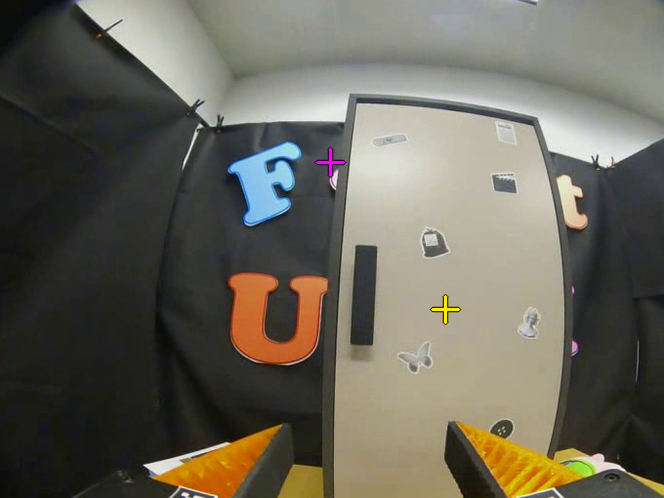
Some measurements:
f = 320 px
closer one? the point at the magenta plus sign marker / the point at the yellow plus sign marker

The point at the yellow plus sign marker

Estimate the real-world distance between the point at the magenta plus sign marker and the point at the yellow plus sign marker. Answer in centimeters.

85.3 centimetres

